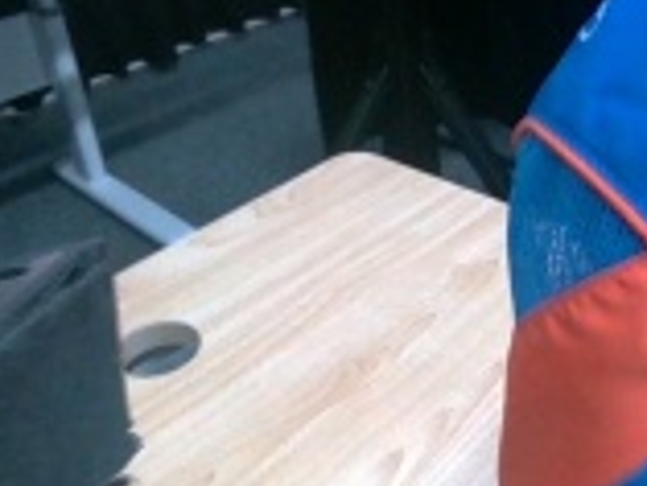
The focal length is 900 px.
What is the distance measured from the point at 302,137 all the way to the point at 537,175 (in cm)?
189.8

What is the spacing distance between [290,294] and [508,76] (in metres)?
1.15

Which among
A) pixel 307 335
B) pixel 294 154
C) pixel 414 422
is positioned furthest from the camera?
pixel 294 154

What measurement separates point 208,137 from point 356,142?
0.57m

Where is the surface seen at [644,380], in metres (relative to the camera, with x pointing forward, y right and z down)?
(0.150, 0.056, 0.024)

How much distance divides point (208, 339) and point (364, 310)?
0.305ft

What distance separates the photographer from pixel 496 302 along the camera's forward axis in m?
0.53

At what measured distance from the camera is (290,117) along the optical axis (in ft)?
7.06

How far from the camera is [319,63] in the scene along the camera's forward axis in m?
1.60

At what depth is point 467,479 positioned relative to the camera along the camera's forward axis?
0.42 metres

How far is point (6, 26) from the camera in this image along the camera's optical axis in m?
1.74

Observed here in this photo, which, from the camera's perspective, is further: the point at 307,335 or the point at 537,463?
the point at 307,335

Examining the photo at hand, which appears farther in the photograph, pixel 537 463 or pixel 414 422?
pixel 414 422

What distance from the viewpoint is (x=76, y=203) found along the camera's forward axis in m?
1.91

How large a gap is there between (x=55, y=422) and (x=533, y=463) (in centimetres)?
10.9

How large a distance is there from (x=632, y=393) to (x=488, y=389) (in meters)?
0.32

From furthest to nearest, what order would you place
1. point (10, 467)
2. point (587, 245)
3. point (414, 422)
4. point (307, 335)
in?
point (307, 335) > point (414, 422) > point (587, 245) > point (10, 467)

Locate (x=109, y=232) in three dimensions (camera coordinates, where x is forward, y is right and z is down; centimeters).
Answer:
(178.4, -40.8, -1.9)

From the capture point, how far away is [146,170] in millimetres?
1991

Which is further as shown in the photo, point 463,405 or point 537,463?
point 463,405

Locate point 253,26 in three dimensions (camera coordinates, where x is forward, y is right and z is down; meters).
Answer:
(2.626, -0.195, -0.625)

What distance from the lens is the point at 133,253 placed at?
1.72 m

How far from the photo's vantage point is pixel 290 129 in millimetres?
2094
